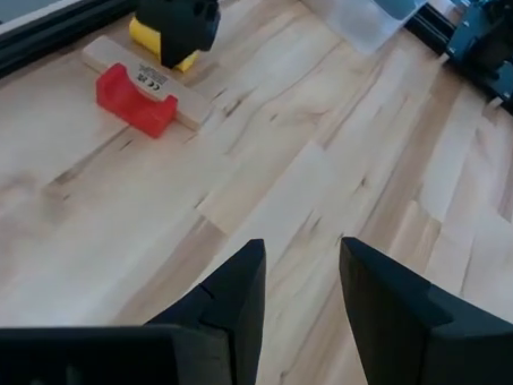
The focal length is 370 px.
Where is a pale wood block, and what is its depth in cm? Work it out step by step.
Location: (104, 53)
Edges: (88, 44), (206, 116)
Apparent size = √((206 − 88)² + (116 − 44)²) = 138 px
True size ≈ 12.5 cm
Depth = focal length × true size / apparent size = 370 × 12.5 / 138 = 33.5 cm
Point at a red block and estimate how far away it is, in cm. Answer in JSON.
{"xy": [147, 113], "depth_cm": 31.3}
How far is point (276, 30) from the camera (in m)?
0.454
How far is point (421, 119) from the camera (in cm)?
48.4
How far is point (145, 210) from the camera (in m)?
0.292
